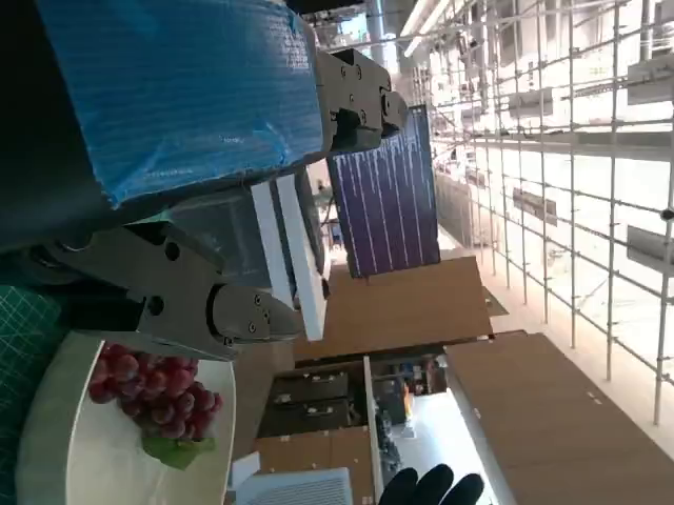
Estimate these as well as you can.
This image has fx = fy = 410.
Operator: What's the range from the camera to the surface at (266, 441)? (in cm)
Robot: 255.2 centimeters
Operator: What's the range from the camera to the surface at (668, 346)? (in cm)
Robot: 278.0 centimeters
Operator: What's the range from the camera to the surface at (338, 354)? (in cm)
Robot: 350.8 centimeters
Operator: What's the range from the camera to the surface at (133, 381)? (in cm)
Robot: 32.6 centimeters
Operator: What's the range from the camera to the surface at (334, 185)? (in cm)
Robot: 149.9 centimeters
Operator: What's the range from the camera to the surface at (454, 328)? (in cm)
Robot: 353.0 centimeters
